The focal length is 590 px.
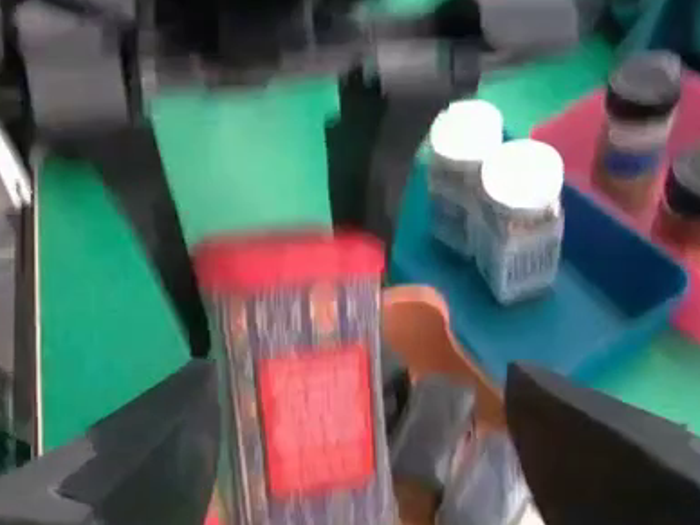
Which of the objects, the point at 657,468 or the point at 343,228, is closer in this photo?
the point at 657,468

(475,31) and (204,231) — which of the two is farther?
(204,231)

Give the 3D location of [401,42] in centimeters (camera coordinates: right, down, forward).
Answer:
(1.5, -6.5, 17.5)

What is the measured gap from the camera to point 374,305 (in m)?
0.149

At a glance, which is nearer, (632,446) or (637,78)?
(632,446)

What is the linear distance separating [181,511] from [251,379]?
62 mm

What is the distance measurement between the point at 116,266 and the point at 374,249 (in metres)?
0.435

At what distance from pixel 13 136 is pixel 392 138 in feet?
2.013

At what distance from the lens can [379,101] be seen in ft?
0.553

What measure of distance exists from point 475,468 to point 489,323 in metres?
0.155

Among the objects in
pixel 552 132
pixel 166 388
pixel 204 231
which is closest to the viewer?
pixel 166 388

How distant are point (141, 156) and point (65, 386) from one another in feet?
1.227

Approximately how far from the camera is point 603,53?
0.572m

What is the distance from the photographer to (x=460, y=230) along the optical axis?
42.3cm

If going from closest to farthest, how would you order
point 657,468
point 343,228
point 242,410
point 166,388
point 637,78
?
point 657,468 < point 166,388 < point 242,410 < point 343,228 < point 637,78

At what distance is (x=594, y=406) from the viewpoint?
84mm

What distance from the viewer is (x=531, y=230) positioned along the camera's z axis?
362 mm

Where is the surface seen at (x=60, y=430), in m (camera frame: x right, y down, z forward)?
(-0.222, 0.128, 0.428)

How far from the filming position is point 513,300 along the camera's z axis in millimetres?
422

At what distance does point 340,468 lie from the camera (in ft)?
0.501

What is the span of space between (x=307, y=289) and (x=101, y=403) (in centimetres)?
36.2

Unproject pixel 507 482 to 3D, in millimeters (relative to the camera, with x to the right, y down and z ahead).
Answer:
(72, 101, 270)

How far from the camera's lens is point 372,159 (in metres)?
0.174
